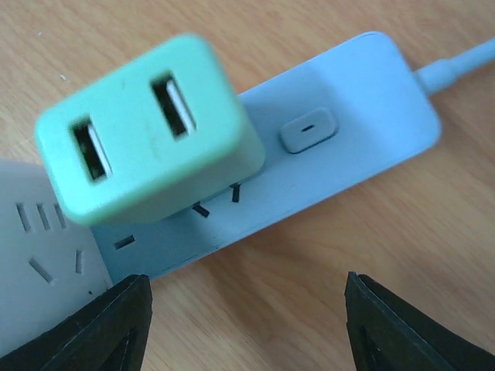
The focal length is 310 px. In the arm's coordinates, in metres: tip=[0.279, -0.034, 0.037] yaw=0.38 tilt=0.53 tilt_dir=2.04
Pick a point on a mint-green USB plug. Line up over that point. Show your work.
Mint-green USB plug: pixel (158, 135)
Going straight down, the gripper lands at: (251, 271)
Offset right in the image: about -0.020 m
Offset up in the image: about 0.042 m
Image right, in the arm's axes = (cos(yaw), sin(yaw)) = (cos(0.38), sin(0.38)) = (0.929, 0.371)
Image up, in the arm's axes = (-sin(yaw), cos(yaw)) = (-0.371, 0.929)
Move = offset right * image right + offset up * image up = -0.020 * (0.929, 0.371) + 0.042 * (-0.371, 0.929) = (-0.034, 0.032) m
Target = tip + move = (0.279, -0.034) + (-0.034, 0.032) = (0.245, -0.002) m
Length of the move = sqrt((-0.034)^2 + 0.032^2) = 0.047 m
Already lined up (within 0.02 m)? 0.047 >= 0.02, so no
